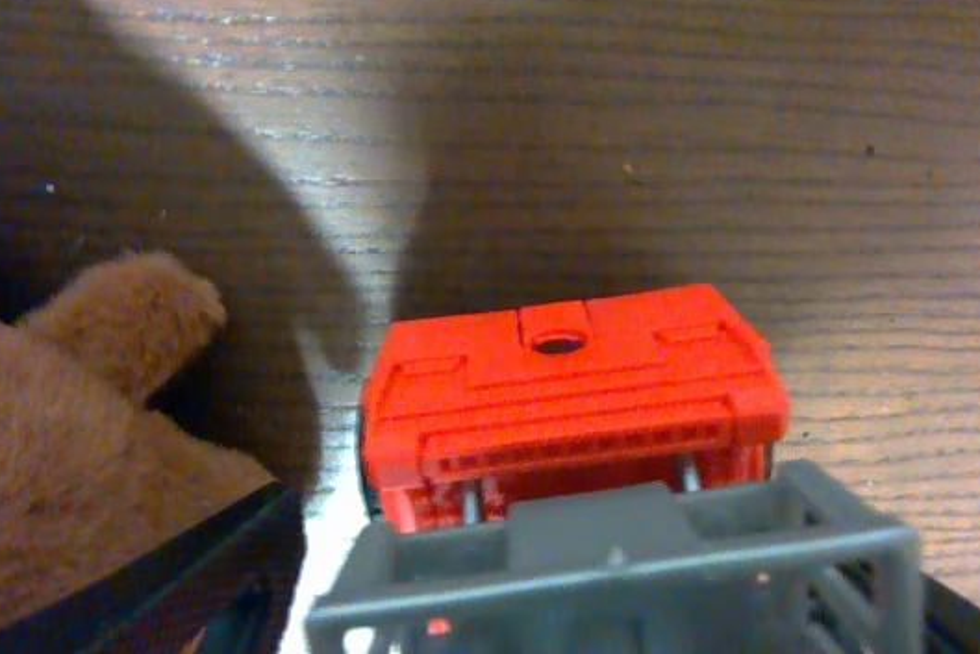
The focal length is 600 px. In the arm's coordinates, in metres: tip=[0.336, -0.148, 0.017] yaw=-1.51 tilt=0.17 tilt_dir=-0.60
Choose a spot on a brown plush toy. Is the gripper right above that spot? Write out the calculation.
Brown plush toy: pixel (78, 478)
Going straight down, the gripper lands at: (513, 446)
Offset right in the picture ≈ -0.060 m
Offset up in the picture ≈ 0.018 m (measured parallel to the ground, though from here the point appears below the landing spot)
Picture right, in the arm's axes = (cos(yaw), sin(yaw)) = (cos(-1.51), sin(-1.51)) = (0.061, -0.998)
Picture up, in the arm's axes = (-sin(yaw), cos(yaw)) = (0.998, 0.061)
Move = offset right · picture right + offset up · picture up = -0.060 · (0.061, -0.998) + 0.018 · (0.998, 0.061) = (0.014, 0.061) m
Target = tip + move = (0.336, -0.148) + (0.014, 0.061) = (0.350, -0.087) m
Distance to move = √(0.014² + 0.061²) = 0.063 m
Lined up (within 0.02 m)? 0.063 ≥ 0.02, so no
